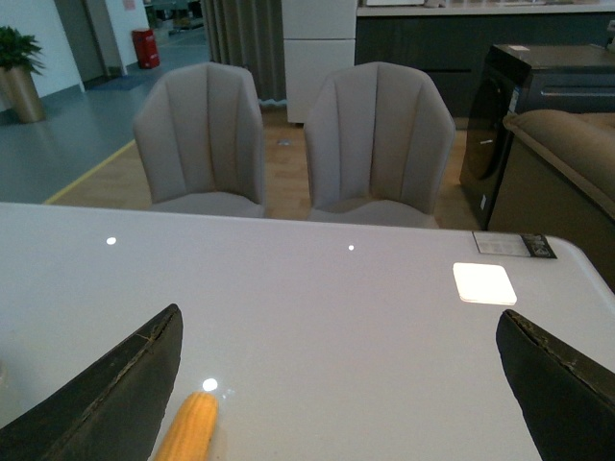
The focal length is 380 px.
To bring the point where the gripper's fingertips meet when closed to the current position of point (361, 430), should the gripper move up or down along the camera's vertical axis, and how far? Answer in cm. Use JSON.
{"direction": "down", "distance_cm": 19.7}

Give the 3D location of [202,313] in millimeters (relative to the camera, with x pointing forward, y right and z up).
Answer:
(586, -162, -120)

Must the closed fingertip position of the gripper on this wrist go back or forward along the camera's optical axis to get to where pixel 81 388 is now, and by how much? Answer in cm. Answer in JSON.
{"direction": "back", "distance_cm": 3.1}

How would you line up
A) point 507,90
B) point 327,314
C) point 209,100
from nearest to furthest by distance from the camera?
point 327,314 < point 209,100 < point 507,90

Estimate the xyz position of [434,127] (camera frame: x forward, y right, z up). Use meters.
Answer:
(1.147, 0.382, 0.325)

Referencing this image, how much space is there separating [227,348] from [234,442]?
139 millimetres

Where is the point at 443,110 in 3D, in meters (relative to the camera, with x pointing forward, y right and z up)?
(1.132, 0.403, 0.369)

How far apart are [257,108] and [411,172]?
0.561m

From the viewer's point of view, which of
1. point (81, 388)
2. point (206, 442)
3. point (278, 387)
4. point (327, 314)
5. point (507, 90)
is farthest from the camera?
point (507, 90)

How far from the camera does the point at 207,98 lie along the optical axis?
1.291m

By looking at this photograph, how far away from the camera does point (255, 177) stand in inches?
54.37

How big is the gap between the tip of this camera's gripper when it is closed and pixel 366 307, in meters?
0.510

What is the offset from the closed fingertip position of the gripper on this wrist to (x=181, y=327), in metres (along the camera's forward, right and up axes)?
(0.000, -0.041, -0.002)

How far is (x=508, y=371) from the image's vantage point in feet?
0.314

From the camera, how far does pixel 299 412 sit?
1.452 feet

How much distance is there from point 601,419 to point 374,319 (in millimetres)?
514

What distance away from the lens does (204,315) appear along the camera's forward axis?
1.908ft

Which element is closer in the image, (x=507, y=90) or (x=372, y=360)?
(x=372, y=360)

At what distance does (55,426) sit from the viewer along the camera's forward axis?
0.061 meters

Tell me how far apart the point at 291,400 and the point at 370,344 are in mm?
140

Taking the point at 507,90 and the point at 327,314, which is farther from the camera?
the point at 507,90

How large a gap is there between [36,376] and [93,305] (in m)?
0.137

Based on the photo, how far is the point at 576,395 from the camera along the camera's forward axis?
7.4cm

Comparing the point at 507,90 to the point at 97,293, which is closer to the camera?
the point at 97,293

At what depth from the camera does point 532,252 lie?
69.8 cm

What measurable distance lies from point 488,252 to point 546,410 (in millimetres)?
678

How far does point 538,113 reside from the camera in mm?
1498
